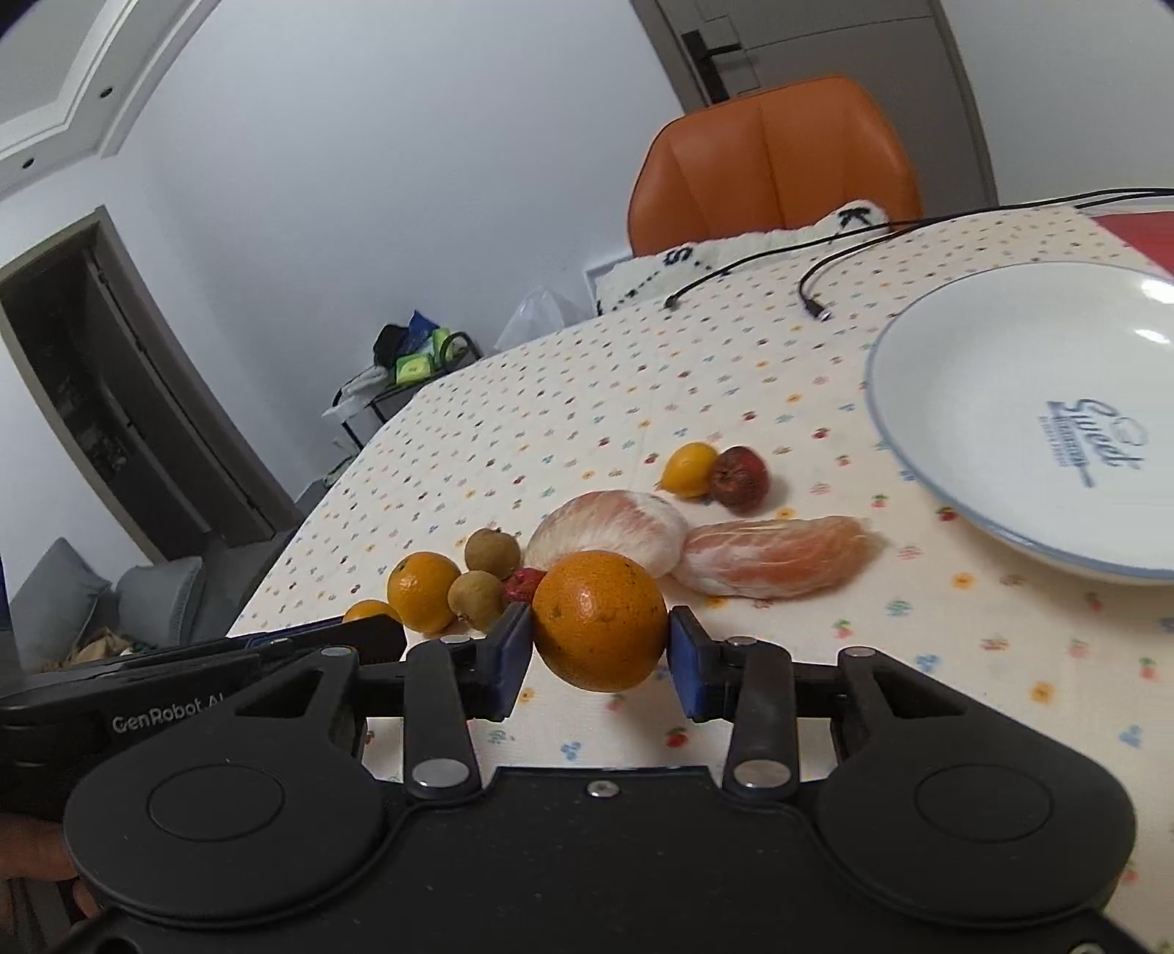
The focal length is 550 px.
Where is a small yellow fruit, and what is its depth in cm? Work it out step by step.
Position in the image: (687, 472)
Edge pixels: (680, 496), (696, 441)
Apparent span = sqrt((696 - 680)^2 + (496 - 441)^2) = 57 px
Real span: about 2.5 cm
Distance from the camera = focal length * real span / apparent span = 550 * 2.5 / 57 = 24.1 cm
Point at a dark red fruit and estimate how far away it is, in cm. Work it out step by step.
Position in the image: (739, 481)
Edge pixels: (715, 462), (765, 495)
Apparent span = sqrt((765 - 715)^2 + (495 - 462)^2) = 60 px
Real span: about 2.5 cm
Distance from the camera = focal length * real span / apparent span = 550 * 2.5 / 60 = 22.9 cm
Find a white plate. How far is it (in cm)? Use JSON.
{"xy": [1021, 389], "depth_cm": 19.3}
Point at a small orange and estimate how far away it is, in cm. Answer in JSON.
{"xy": [422, 577], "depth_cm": 23.9}
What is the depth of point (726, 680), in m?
0.094
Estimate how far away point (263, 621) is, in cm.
33.9
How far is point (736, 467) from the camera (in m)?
0.219
